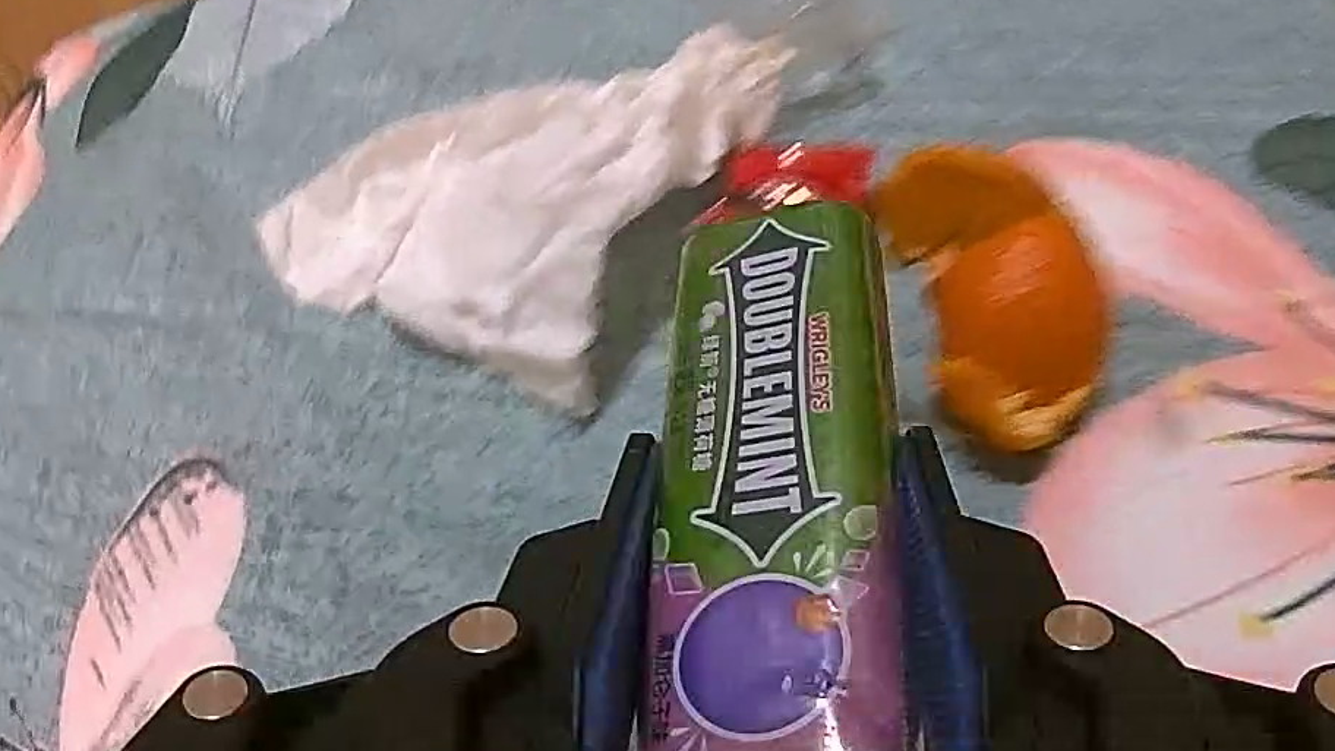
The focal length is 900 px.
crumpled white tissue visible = yep
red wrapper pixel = <807, 173>
